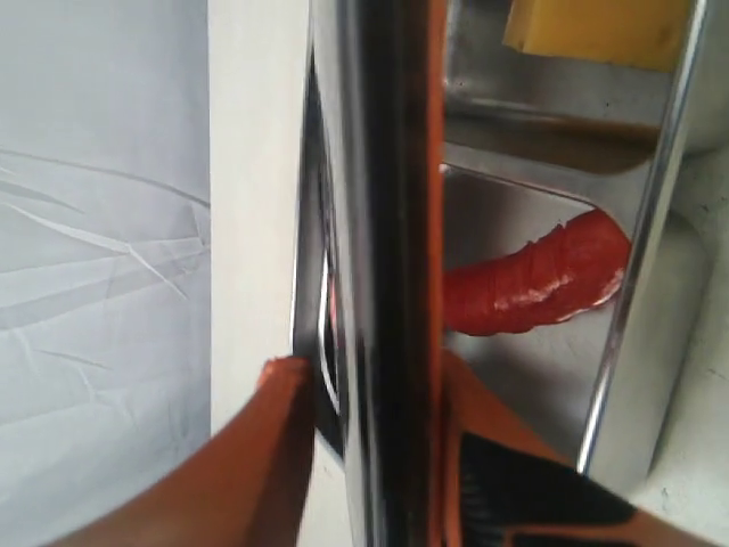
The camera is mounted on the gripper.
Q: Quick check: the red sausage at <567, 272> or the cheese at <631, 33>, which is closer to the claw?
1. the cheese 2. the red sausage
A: 2
